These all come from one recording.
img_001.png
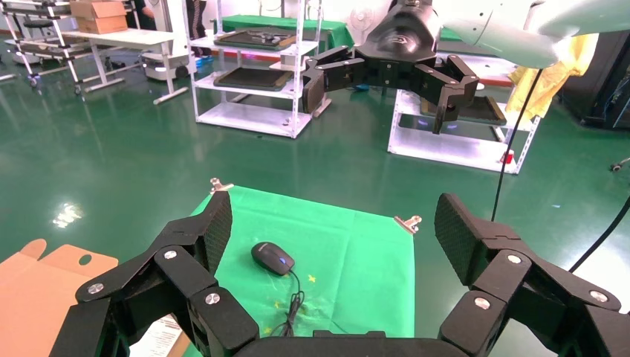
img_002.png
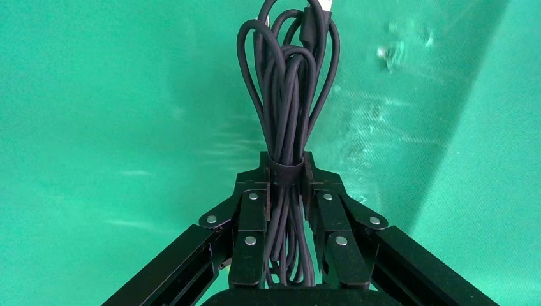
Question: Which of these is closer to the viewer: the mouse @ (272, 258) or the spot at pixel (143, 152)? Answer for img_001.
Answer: The mouse @ (272, 258)

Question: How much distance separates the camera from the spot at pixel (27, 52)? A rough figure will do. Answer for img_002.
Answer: About 0.2 m

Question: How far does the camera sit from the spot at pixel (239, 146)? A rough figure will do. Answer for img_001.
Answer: About 2.4 m

